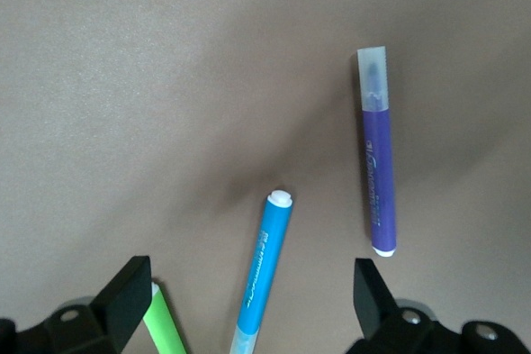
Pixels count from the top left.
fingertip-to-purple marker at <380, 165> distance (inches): 3.7
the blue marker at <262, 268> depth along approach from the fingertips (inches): 2.1
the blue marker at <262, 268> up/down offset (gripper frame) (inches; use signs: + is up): -1.1
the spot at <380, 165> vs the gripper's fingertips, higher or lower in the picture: higher
